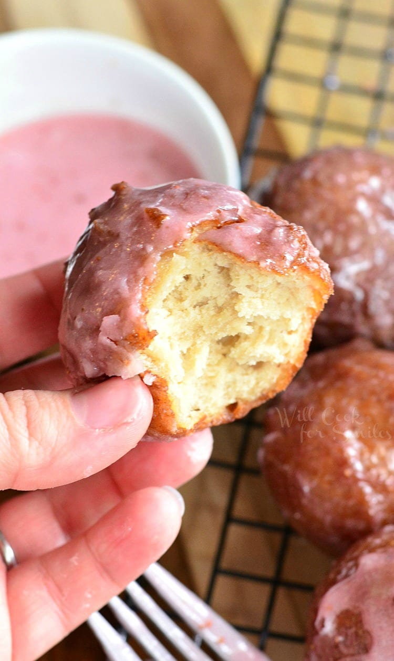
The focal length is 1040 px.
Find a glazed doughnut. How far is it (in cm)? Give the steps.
Position in the image: (192, 300)
Edge pixels: (66, 286), (317, 314)
Size in pixels = √((317 - 66)² + (314 - 286)²) = 253 px
True size ≈ 4.8 cm
Distance = focal length × true size / size in pixels = 1040 × 4.8 / 253 = 19.7 cm
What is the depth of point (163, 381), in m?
0.195
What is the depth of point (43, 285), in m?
0.243
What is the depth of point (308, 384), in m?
0.251
